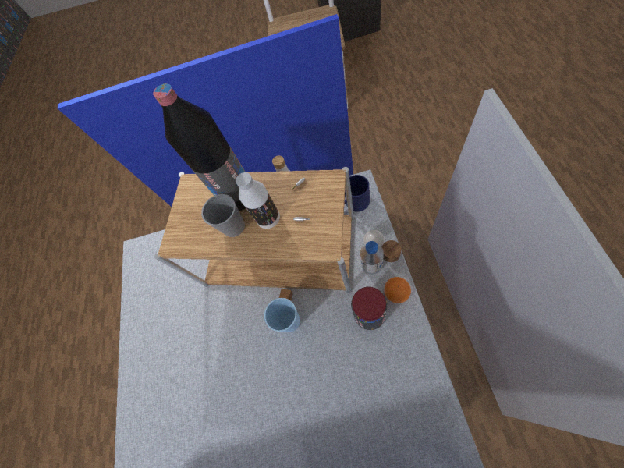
| the bottle @ (371, 257) camera depth | 80 centimetres |
| the cup @ (281, 315) camera depth | 88 centimetres |
| the mug @ (359, 189) camera depth | 99 centimetres |
| the jar @ (369, 308) camera depth | 72 centimetres |
| the spot at pixel (302, 462) camera depth | 74 centimetres |
| the spot at pixel (48, 434) camera depth | 166 centimetres |
| additional distance the spot at pixel (394, 124) beyond the spot at pixel (194, 216) | 133 centimetres |
| measured depth of the spot at pixel (281, 307) | 85 centimetres |
